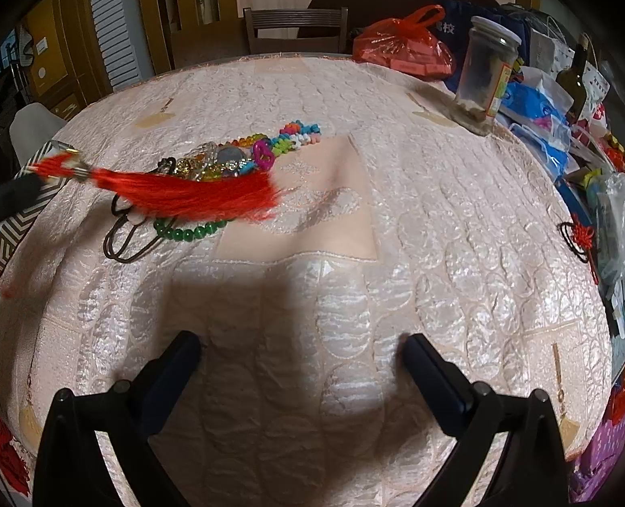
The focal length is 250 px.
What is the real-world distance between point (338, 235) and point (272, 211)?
0.150ft

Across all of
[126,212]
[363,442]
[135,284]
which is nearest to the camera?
[363,442]

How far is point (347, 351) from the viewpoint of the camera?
109mm

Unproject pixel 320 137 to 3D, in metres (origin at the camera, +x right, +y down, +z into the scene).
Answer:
(0.008, -0.107, 0.209)

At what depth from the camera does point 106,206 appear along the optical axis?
0.16m

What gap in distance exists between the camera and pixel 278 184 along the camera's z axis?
0.560 ft

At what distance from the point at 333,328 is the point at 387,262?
0.165ft

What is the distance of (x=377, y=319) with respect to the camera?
0.12m

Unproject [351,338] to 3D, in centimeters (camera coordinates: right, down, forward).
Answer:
(1.9, 4.1, 11.3)

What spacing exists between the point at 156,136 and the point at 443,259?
12.29 inches

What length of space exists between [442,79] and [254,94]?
0.41 metres

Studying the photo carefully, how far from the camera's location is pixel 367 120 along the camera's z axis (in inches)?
9.47

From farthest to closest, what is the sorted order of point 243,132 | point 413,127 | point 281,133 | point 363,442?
point 413,127 > point 243,132 > point 281,133 > point 363,442

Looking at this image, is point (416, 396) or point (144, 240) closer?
point (416, 396)

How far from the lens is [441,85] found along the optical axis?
38.4 cm

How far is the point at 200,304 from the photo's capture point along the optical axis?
0.386ft

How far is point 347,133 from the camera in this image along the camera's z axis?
21.7 cm

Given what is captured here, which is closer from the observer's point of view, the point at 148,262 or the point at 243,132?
the point at 148,262

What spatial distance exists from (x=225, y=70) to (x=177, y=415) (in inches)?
21.61

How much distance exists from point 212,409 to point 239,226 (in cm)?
10.5

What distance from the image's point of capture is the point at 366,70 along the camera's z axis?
37.8 centimetres

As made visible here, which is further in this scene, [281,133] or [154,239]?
[281,133]

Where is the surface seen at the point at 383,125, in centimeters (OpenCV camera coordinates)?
(7.8, -13.8, 23.4)
